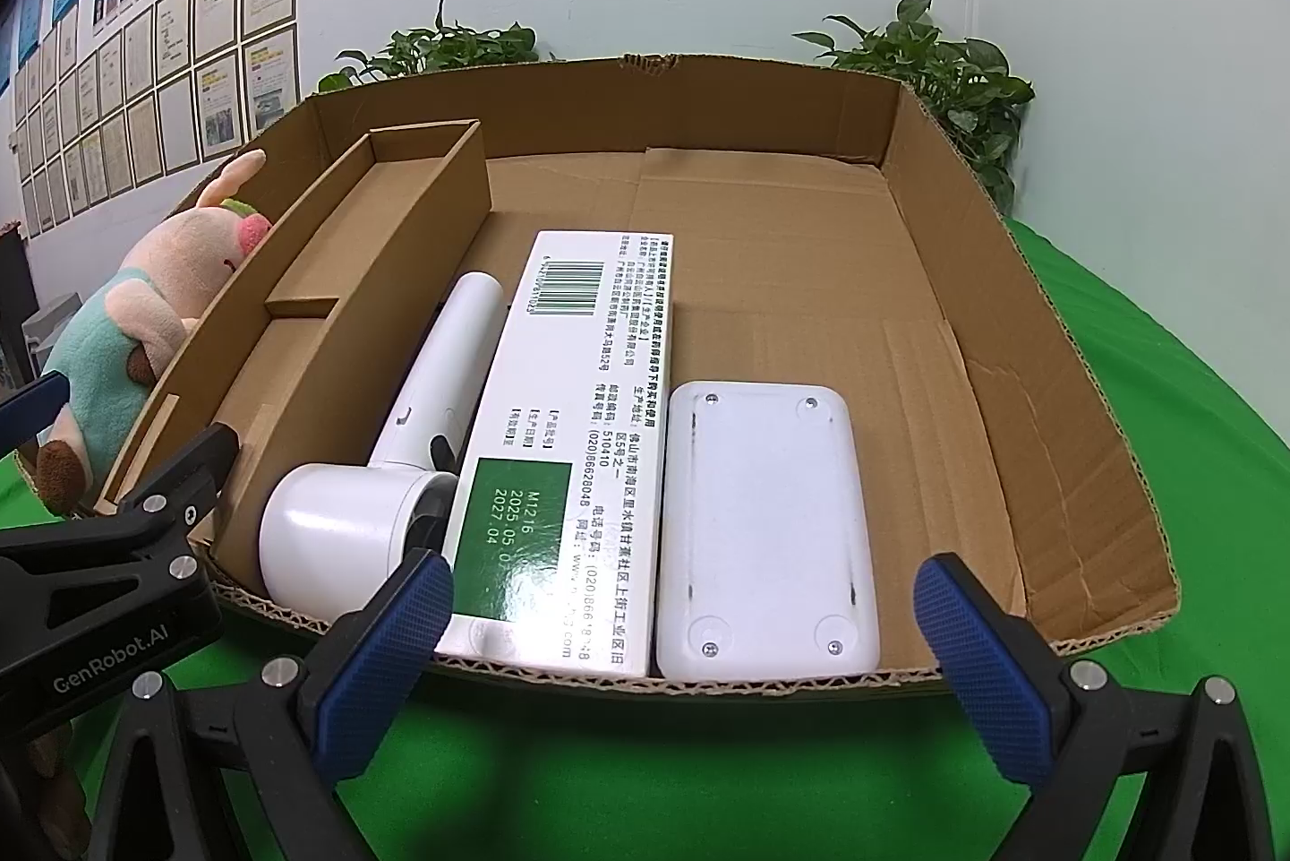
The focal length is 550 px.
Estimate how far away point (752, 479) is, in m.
0.170
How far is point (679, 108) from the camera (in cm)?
33.0
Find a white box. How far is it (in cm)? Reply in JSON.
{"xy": [550, 546], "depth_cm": 14.3}
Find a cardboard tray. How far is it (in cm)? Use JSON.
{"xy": [843, 254], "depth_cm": 28.0}
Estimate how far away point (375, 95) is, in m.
0.317
